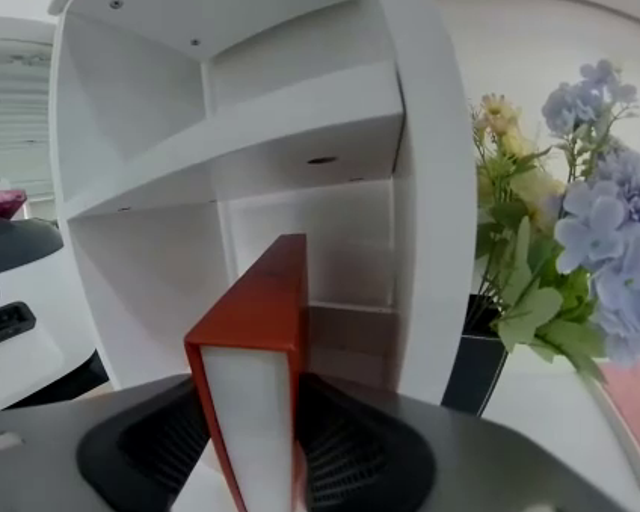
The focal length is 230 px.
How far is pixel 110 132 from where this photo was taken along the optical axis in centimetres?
15.7

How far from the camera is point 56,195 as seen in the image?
115mm

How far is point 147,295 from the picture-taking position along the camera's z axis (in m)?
0.205

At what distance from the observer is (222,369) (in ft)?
0.226

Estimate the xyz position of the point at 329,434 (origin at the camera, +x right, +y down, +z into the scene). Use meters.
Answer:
(0.006, 0.061, 0.067)

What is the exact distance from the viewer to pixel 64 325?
30.6cm

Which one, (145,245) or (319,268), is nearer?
(145,245)

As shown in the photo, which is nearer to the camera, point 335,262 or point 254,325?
point 254,325

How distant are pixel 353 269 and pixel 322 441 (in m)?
0.258

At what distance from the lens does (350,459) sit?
57mm

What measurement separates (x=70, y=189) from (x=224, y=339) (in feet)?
0.706

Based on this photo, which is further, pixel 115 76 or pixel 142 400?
pixel 115 76

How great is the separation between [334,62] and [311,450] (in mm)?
375

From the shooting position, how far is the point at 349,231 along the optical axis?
308 mm

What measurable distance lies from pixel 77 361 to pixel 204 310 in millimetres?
435

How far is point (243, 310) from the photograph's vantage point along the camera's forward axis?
8.9 cm

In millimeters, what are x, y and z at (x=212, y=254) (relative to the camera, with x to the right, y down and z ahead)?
(-159, -3, 313)

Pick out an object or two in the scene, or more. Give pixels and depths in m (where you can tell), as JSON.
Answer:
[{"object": "dark vase", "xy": [474, 366]}, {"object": "red book", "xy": [252, 414], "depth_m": 0.073}]
